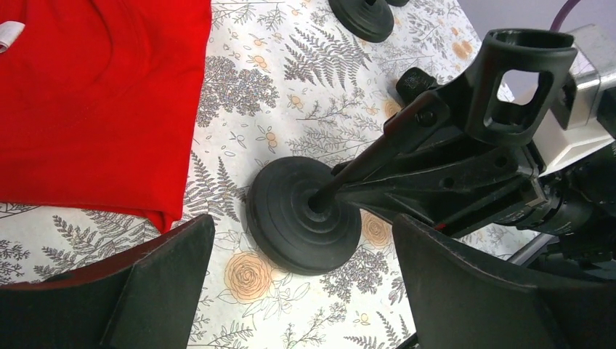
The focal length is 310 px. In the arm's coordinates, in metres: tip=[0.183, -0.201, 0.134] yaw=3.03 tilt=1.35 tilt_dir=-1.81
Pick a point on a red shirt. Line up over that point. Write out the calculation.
Red shirt: pixel (103, 61)
Where the gripper would land: (233, 260)
Error right in the image ≈ -0.123 m
Error up in the image ≈ 0.135 m
Image right, in the arm's axes = (cos(yaw), sin(yaw)) = (cos(3.03), sin(3.03)) = (-0.994, 0.111)
Image up, in the arm's axes = (-sin(yaw), cos(yaw)) = (-0.111, -0.994)
Move = error right × image right + error up × image up = -0.123 × (-0.994, 0.111) + 0.135 × (-0.111, -0.994) = (0.107, -0.148) m
Target = tip + move = (0.183, -0.201) + (0.107, -0.148) = (0.290, -0.349) m
Length of the move = √(0.107² + (-0.148)²) = 0.183 m
Already lined up (within 0.02 m)? 0.183 ≥ 0.02, so no
